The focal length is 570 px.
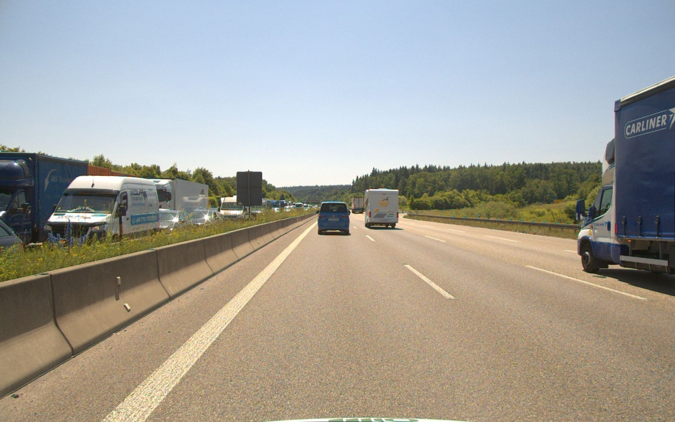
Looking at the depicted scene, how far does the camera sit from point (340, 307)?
8547 mm

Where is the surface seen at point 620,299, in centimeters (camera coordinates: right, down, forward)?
(472, 148, 964)

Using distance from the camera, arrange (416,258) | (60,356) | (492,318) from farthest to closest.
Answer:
(416,258), (492,318), (60,356)

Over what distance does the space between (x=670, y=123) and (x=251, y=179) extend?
20.5 metres

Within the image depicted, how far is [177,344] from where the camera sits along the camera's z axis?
6151 millimetres

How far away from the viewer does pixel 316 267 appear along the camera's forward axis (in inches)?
566

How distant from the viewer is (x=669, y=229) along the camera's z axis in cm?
1073

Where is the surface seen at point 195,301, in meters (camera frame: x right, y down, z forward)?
(-2.33, 1.42, 8.97)

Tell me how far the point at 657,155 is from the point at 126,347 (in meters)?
10.2

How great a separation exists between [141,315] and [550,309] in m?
5.93

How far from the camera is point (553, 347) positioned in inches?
241

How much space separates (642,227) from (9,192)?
18848mm

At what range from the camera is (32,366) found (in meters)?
4.90

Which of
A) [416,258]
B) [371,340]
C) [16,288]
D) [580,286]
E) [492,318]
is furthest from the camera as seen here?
[416,258]

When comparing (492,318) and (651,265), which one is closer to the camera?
(492,318)

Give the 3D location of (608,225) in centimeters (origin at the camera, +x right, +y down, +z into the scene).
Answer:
(642, 41, 1375)

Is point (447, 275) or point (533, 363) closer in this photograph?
point (533, 363)

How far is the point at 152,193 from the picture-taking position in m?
21.5

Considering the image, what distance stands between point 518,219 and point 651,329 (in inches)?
1518

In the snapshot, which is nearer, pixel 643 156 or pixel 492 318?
pixel 492 318

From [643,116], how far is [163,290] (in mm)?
9864

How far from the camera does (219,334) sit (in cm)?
661

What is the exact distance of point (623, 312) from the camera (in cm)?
842
